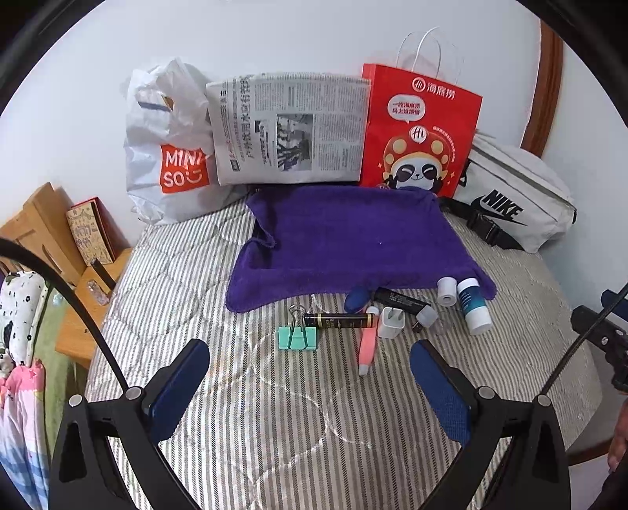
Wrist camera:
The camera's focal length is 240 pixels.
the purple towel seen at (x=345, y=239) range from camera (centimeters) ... 37.3
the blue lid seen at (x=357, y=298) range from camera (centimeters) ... 26.6
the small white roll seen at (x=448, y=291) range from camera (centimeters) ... 28.3
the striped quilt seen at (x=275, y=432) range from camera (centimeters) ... 19.8
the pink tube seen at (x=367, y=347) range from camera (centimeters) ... 25.2
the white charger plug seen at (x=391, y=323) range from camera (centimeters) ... 25.4
